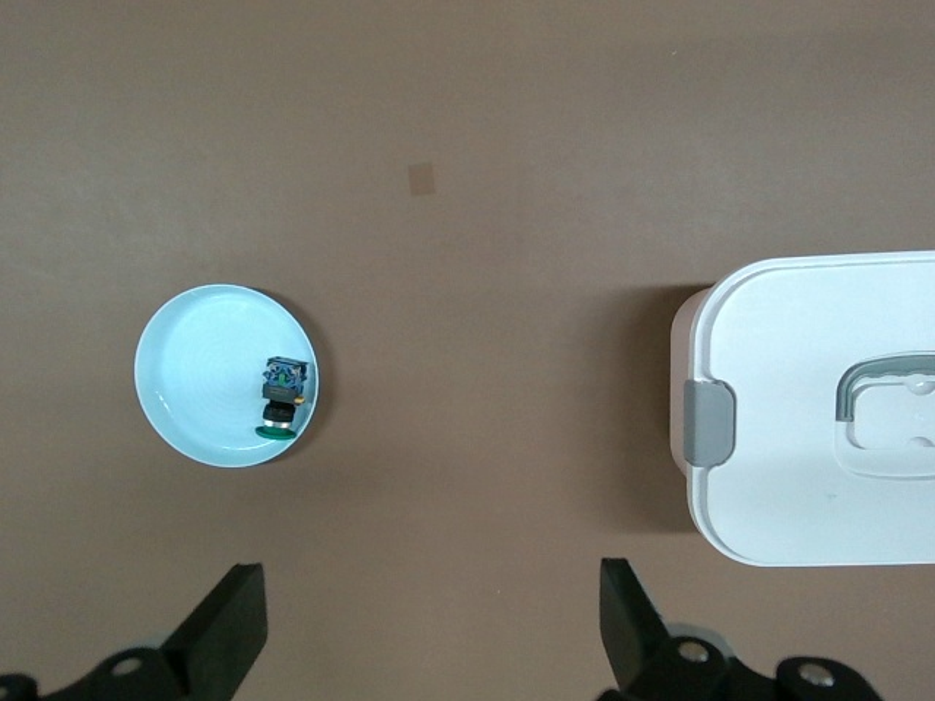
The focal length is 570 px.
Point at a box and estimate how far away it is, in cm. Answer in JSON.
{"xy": [817, 437], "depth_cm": 41.9}
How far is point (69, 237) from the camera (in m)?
0.565
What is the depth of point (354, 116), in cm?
54.4
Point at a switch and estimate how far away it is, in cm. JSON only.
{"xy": [281, 395], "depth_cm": 54.5}
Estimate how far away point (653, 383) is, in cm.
57.0
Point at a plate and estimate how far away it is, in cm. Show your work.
Pixel: (196, 367)
Edge pixels: (135, 376), (317, 376)
Apparent size = 317 - 135 = 182 px
Real size: about 18.5 cm
Depth = focal length * real size / apparent size = 570 * 18.5 / 182 = 57.9 cm
